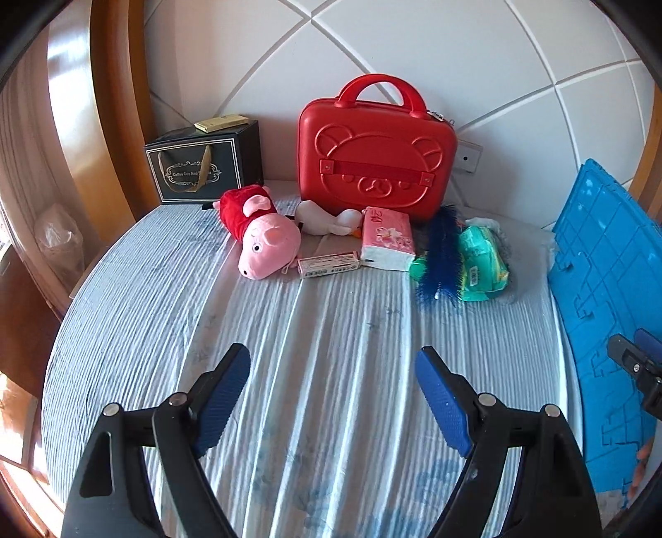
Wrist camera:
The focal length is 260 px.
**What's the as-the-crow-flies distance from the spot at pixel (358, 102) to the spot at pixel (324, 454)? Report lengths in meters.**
Close to 0.544 meters.

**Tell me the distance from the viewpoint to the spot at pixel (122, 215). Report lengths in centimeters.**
59.7 centimeters, roughly.

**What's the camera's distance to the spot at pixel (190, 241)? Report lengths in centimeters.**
It's roughly 47.0 centimeters from the lens.

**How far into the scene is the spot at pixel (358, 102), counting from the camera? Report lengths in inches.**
Its depth is about 14.9 inches.

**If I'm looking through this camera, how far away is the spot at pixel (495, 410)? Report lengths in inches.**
The spot at pixel (495, 410) sits about 2.6 inches away.

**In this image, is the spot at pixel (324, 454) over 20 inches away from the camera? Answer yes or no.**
No.

